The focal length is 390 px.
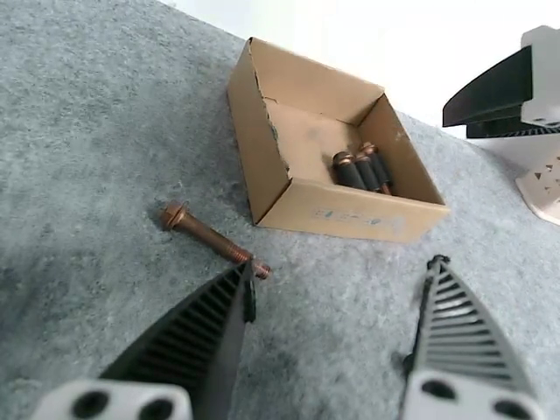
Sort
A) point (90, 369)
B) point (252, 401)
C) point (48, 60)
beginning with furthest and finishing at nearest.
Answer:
point (48, 60)
point (252, 401)
point (90, 369)

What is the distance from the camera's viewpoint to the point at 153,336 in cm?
9.0

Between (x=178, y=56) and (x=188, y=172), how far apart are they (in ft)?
0.44

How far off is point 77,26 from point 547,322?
0.49m

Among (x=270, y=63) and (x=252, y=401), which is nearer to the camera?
(x=252, y=401)

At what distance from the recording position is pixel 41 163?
22.2cm

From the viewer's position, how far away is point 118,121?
26.7cm

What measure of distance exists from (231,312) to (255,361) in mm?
121

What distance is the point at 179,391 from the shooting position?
72mm

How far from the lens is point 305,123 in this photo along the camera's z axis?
0.38m

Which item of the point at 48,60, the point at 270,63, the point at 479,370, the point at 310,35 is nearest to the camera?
the point at 479,370

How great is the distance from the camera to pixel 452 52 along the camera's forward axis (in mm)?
462

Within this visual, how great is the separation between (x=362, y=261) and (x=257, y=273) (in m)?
0.10

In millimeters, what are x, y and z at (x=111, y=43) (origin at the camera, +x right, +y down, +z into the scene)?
(-133, -131, 311)

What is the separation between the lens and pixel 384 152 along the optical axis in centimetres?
38.2

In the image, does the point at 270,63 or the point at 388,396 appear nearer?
the point at 388,396

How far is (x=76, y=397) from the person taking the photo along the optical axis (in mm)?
71

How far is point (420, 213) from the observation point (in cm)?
30.4

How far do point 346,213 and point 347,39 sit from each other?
24.9 centimetres

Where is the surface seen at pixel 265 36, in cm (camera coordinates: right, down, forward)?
(-1.6, -18.6, 42.4)

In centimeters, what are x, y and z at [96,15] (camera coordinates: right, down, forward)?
(-15.0, -15.8, 32.3)

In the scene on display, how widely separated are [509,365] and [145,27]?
0.37 metres
